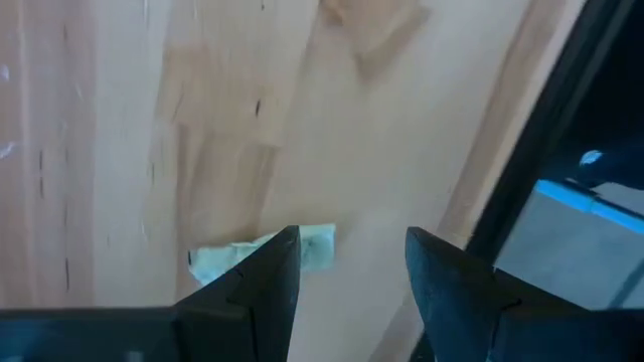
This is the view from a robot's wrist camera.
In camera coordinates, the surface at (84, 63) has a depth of 102 millimeters.
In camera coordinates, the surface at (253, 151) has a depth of 123 millimeters.
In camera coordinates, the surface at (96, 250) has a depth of 125 millimeters.
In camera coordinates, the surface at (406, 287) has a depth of 162 millimeters.
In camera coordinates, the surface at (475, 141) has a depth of 139 millimeters.
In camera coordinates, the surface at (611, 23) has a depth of 129 millimeters.
